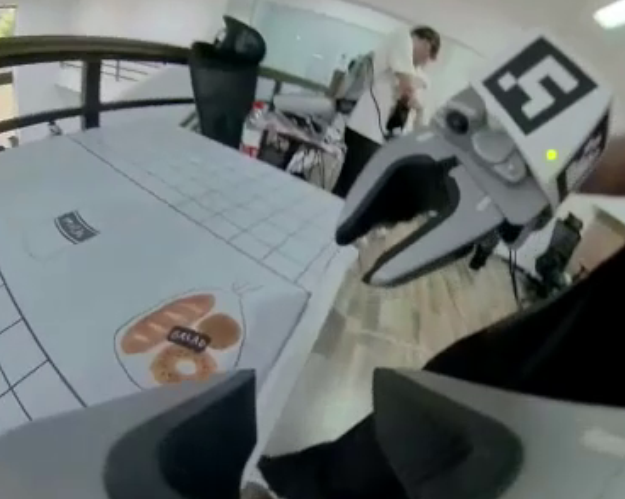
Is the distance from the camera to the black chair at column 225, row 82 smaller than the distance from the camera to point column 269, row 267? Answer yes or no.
No
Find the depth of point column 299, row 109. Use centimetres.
147.0 cm, roughly.
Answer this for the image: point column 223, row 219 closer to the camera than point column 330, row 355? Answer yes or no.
Yes
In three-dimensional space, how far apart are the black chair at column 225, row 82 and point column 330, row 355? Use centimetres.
Roughly 131.4 cm in a straight line.
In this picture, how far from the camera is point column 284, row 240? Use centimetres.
48.7 cm or so.
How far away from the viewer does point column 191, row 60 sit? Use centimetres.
It's roughly 72.6 cm from the lens.
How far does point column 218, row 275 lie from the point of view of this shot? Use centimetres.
Roughly 35.9 cm.
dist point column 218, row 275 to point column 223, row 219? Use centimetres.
Best guess: 14.7 cm.
